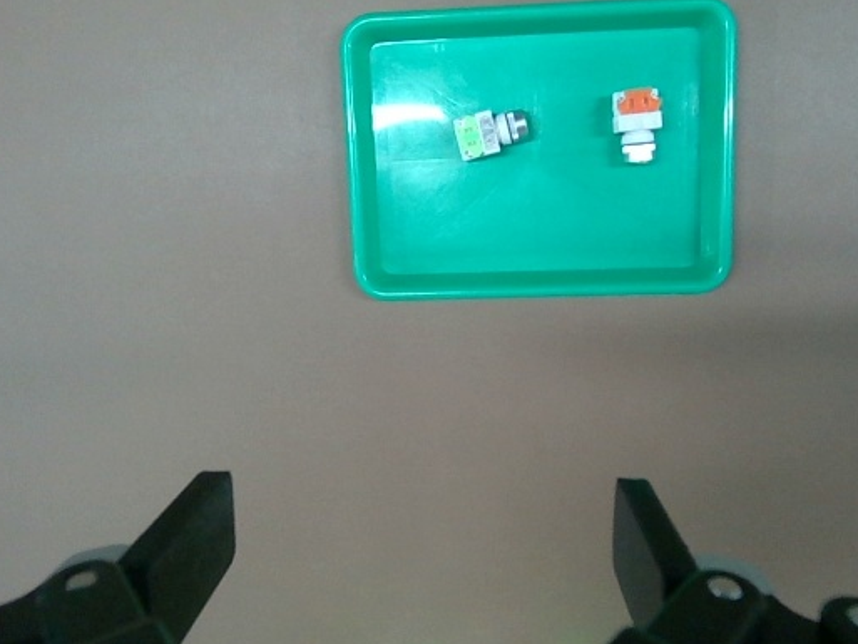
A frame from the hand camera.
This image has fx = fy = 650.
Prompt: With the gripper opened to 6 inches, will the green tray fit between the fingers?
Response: no

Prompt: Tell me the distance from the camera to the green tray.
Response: Looks like 23.5 inches.

